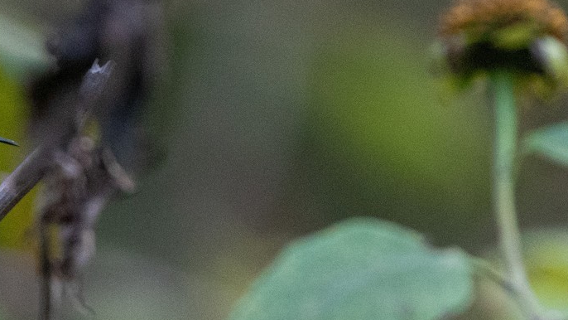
Q: Which of these two is further from the camera: the green stem @ 509,189, the surface at 560,279?
A: the surface at 560,279
Q: How far back from the lens is the surface at 504,88 (mm)?
A: 680 mm
Q: How far back from the lens is the green leaf @ 332,306 (mm)?
A: 585 mm
Q: From where this photo was taken, how far away is the surface at 557,34 (mm)?
A: 669 mm
Q: Report the point-to-point distance between the green leaf @ 332,306 and the green stem @ 509,189. Use mm.
A: 124 mm
Q: distance camera the surface at 393,295
Use mm.
A: 584 mm
Q: Could you tell me how far apart the surface at 393,295 and the surface at 560,279 really are (mm)?
A: 324 mm
